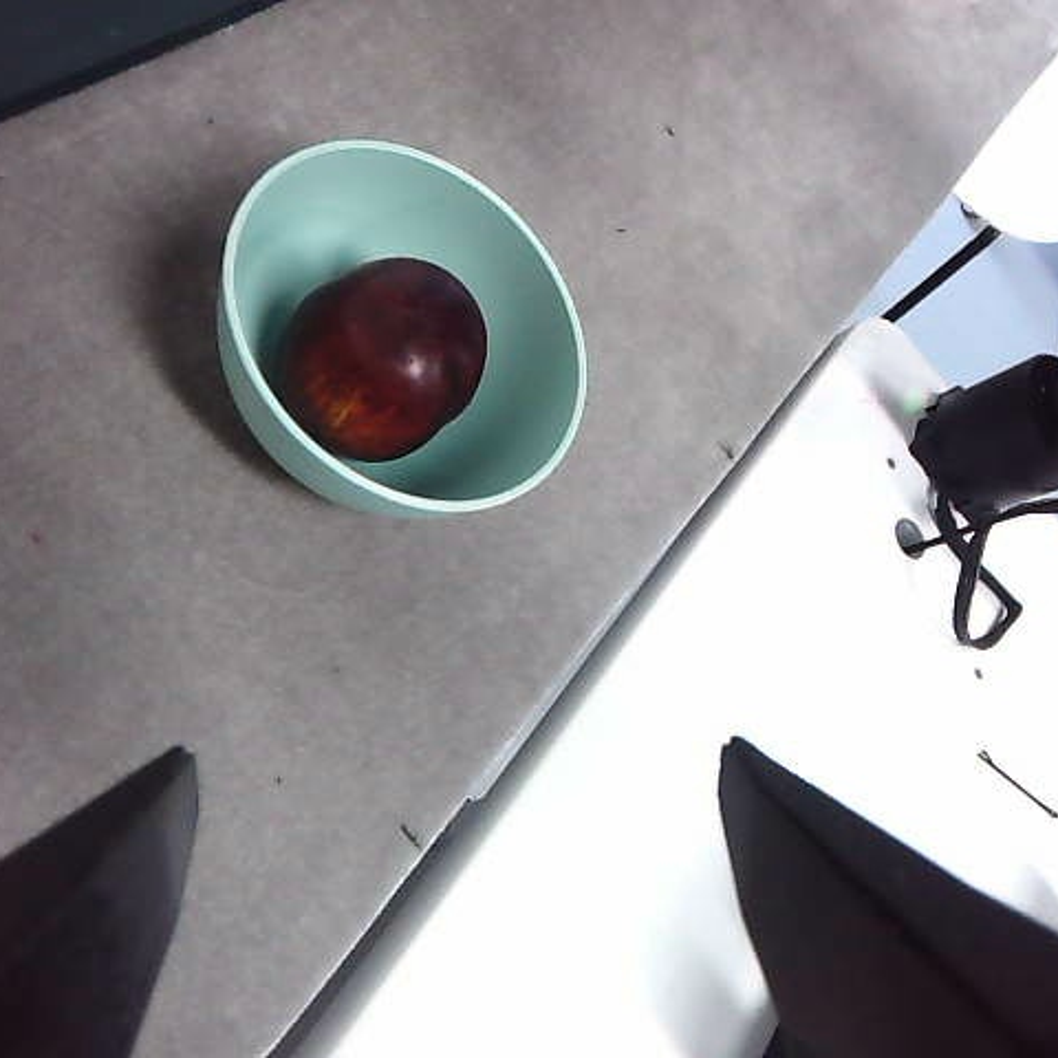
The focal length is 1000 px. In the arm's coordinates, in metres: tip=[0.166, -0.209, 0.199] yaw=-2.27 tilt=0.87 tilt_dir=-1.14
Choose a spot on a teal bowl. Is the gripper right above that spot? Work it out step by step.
Teal bowl: pixel (516, 452)
Where the gripper would land: (170, 880)
Gap right in the image ≈ 0.086 m
Gap up in the image ≈ 0.129 m
Image right, in the arm's axes = (cos(yaw), sin(yaw)) = (cos(-2.27), sin(-2.27)) = (-0.644, -0.765)
Image up, in the arm's axes = (-sin(yaw), cos(yaw)) = (0.765, -0.644)
Move = gap right · image right + gap up · image up = 0.086 · (-0.644, -0.765) + 0.129 · (0.765, -0.644) = (0.043, -0.149) m
Goal = tip + move = (0.166, -0.209) + (0.043, -0.149) = (0.209, -0.358) m
Distance to move = √(0.043² + (-0.149)²) = 0.155 m
Lined up (within 0.02 m)? 0.155 ≥ 0.02, so no
